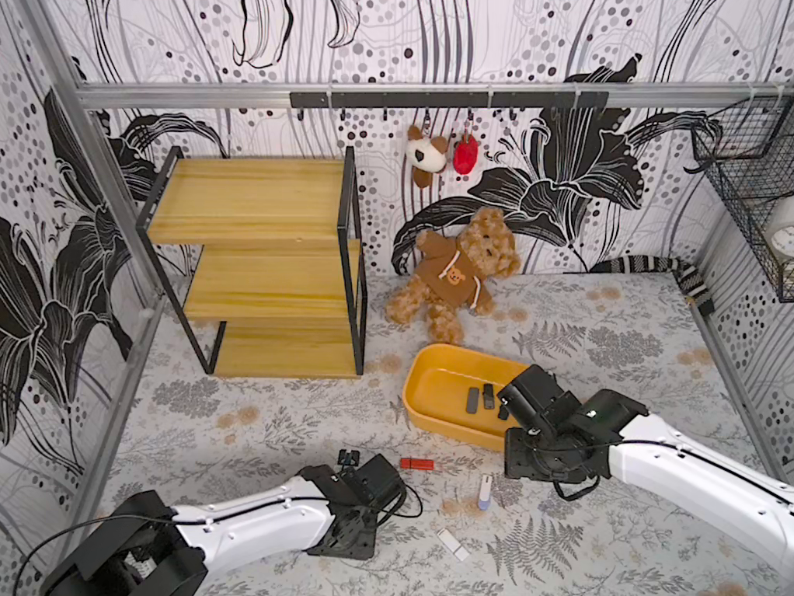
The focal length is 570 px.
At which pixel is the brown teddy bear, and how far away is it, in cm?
(457, 274), 112.2 cm
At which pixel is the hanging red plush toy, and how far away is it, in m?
(466, 151), 0.959 m
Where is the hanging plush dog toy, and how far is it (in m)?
(428, 156), 0.963 m
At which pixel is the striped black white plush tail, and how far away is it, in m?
(684, 271), 1.234 m
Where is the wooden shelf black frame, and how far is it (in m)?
(260, 259), 1.039 m
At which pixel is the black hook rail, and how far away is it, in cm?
(297, 99), 92.0 cm
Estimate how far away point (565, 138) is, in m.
1.030
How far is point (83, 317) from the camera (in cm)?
100.8
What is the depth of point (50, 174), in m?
0.902
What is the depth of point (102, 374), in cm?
107.0
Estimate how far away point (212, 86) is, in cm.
94.3
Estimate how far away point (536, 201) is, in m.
1.133
